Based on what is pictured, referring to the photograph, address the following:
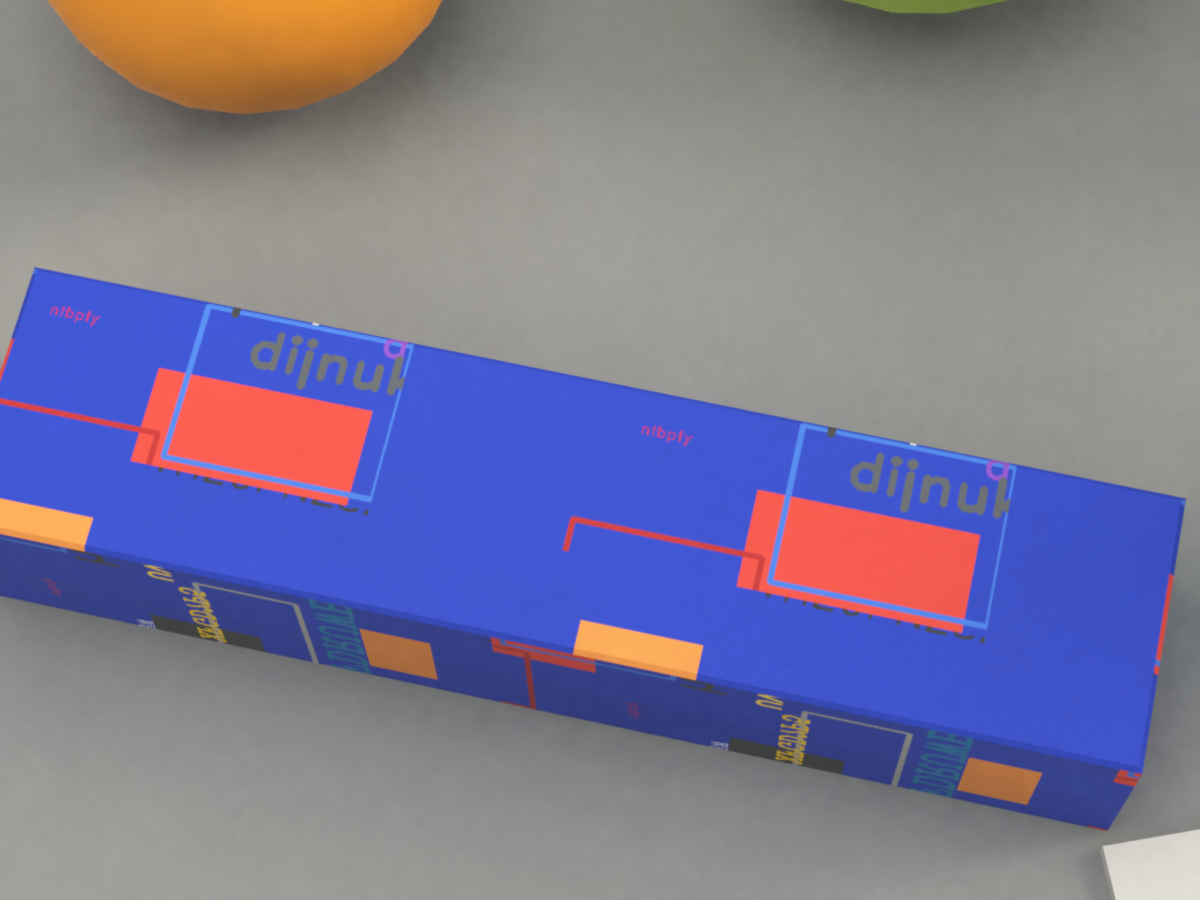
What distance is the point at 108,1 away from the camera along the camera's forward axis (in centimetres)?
46.8

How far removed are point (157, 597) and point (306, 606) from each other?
2.9cm

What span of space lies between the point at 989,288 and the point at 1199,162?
4.6cm

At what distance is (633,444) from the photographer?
452 millimetres

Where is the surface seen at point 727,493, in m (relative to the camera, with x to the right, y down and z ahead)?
(0.020, 0.007, 0.449)

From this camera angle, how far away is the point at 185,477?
45.1 cm

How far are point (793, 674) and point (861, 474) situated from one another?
0.035m

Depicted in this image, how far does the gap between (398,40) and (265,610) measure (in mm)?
102

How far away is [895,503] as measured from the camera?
0.448m

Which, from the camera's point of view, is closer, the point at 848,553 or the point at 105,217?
the point at 848,553

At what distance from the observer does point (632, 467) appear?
45.1cm

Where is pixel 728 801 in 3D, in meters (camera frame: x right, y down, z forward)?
(0.021, 0.058, 0.468)

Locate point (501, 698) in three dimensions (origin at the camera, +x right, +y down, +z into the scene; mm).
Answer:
(-16, 41, 472)

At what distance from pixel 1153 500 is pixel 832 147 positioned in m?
0.101

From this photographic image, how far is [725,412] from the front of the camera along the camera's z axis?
454 millimetres

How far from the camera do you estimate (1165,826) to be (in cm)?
46.5

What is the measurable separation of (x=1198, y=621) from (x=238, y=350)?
0.547ft

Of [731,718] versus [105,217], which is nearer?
[731,718]

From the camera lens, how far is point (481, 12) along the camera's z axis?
0.524m

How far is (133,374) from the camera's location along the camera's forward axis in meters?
0.458
